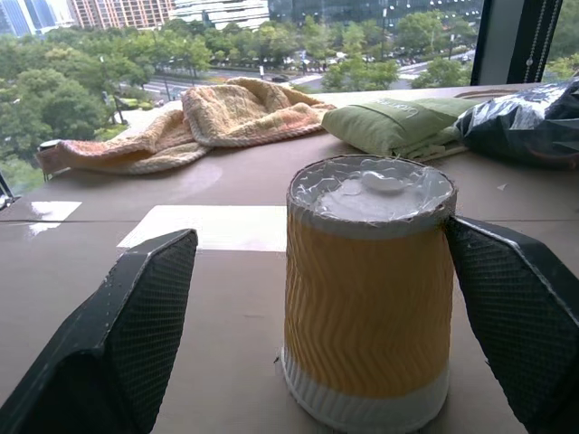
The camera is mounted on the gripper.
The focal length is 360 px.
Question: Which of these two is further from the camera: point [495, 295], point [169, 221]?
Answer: Point [169, 221] lies farther out.

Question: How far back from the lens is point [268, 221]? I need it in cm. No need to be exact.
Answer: About 25 centimetres from the camera.

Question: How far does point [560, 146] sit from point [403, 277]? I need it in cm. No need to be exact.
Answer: Just about 27 centimetres.

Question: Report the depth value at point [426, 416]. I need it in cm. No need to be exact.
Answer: 12 centimetres from the camera.

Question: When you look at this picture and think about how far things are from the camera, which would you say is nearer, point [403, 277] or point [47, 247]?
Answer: It's point [403, 277].

